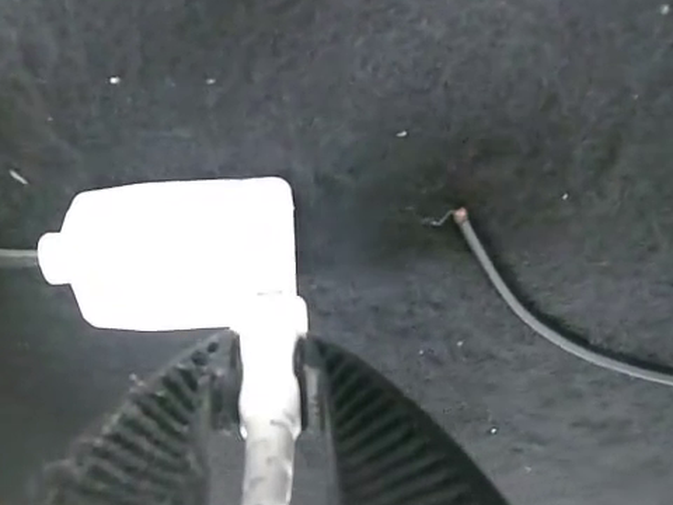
(1) How far off is pixel (530, 410) from whoever took this picture?
Solution: 0.191 meters
(2) Figure out whether pixel (161, 229) or pixel (578, 455) is nearer the camera.
Solution: Pixel (161, 229)
(3) Can you tell if pixel (80, 285) is closer to the camera than pixel (551, 298)?
Solution: Yes
(4) Could you estimate how far the white plug at (181, 258) is from the camera?
Solution: 0.137 meters
(5) Between the white plug at (181, 258) and pixel (551, 298), how far is it?
Solution: 0.091 meters
